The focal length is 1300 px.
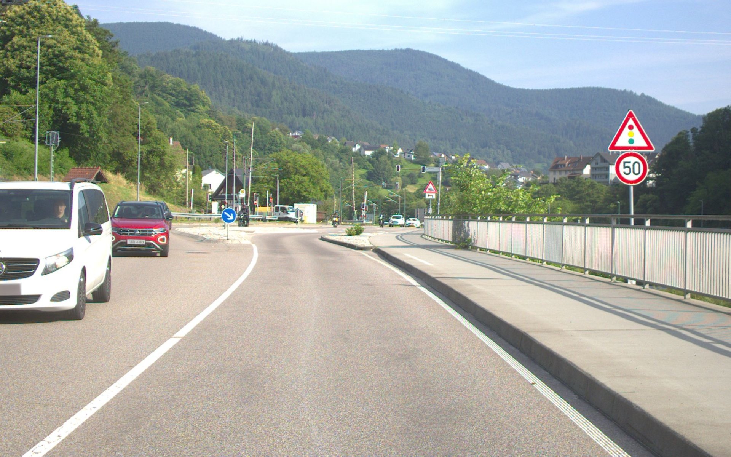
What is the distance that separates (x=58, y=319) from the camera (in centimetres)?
1683

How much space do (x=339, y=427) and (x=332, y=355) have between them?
4.16 m

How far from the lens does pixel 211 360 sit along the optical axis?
12619 millimetres

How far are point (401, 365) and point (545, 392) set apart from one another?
2.07m

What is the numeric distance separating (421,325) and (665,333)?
3859mm

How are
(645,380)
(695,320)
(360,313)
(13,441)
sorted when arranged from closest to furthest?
(13,441)
(645,380)
(695,320)
(360,313)

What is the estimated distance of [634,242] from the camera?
2274cm

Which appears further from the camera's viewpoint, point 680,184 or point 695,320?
point 680,184

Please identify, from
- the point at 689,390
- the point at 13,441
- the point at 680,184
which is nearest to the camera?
the point at 13,441

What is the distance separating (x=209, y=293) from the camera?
854 inches

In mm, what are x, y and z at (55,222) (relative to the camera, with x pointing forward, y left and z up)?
(17855, 4209, 11)

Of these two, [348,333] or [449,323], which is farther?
[449,323]

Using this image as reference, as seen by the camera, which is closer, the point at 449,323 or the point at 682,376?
the point at 682,376

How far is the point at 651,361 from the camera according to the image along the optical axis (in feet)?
36.8

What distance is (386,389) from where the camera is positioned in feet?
35.7

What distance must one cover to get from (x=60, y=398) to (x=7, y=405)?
50 cm

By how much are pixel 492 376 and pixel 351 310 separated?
24.2 ft

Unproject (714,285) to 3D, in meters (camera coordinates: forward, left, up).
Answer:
(17.88, -4.81, -0.84)

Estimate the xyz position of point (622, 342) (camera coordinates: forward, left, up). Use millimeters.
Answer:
(12934, -2568, -1164)

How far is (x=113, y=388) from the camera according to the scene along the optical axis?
10582mm

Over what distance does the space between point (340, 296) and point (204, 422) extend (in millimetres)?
12302

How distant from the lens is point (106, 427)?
8.84m

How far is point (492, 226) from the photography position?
42.2 metres
